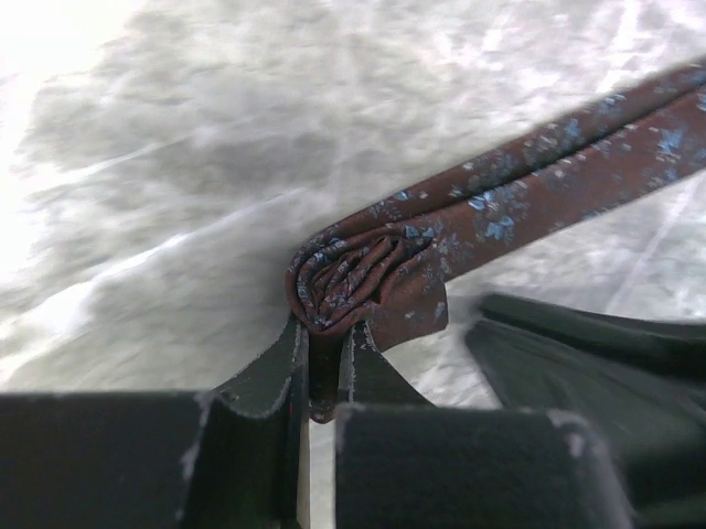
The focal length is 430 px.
1. Which is farther from the spot the photo was taken from, pixel (687, 246) or pixel (428, 154)? Tell me briefly.
Measured from the camera, the farther of pixel (687, 246) and pixel (428, 154) is pixel (687, 246).
2. Compute the norm of the vector from pixel (428, 154) to pixel (408, 66). Tell me briefly.
Going straight from pixel (428, 154) to pixel (408, 66) covers 33 mm.
3. distance pixel (687, 246) and pixel (126, 309)
Tell me briefly.
In the real scene, pixel (687, 246) and pixel (126, 309) are separated by 333 mm, point to point.
4. Please tell me the depth of pixel (546, 300) as seen from the camera. Tell me briefly.
Pixel (546, 300) appears at a camera distance of 236 mm.
5. What depth would a depth sensor at the camera report for pixel (213, 126)? Tell me briefly.
From the viewpoint of this photo, pixel (213, 126) is 131 mm away.
6. Roughly how far is pixel (256, 190) from pixel (546, 300) in the actual scene? Tell me briefly.
distance from pixel (256, 190) to pixel (546, 300) is roughly 172 mm
7. Where along the depth axis is pixel (408, 66), counting from the camera? Tell me briefly.
Looking through the camera, pixel (408, 66) is about 154 mm away.
8. Find the distance between pixel (126, 309) and the camera. Tell me briefly.
Pixel (126, 309) lies at roughly 137 mm from the camera.
